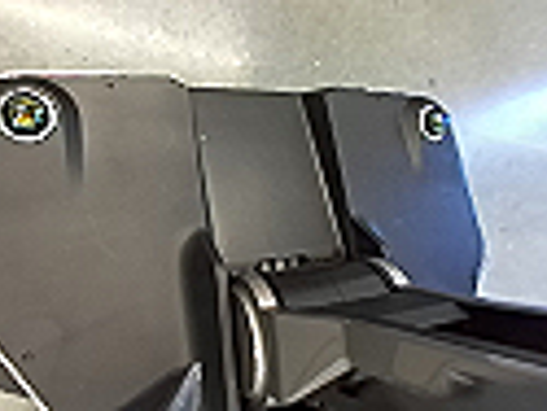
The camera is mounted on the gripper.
How far does the camera sit from point (168, 229), in centimeters? Tell me briefly. -> It's roughly 42.0 cm from the lens.
What's the camera depth reading for point (299, 330), in centimeters? Tell me briefly. -> Approximately 32.1 cm.
From this vantage point, how far off is point (63, 321), in centimeters? Tell me briefly. -> Close to 37.0 cm.
Estimate the distance between the camera and point (291, 102). In centimeters, please. Tell me briefly. -> Close to 58.9 cm.
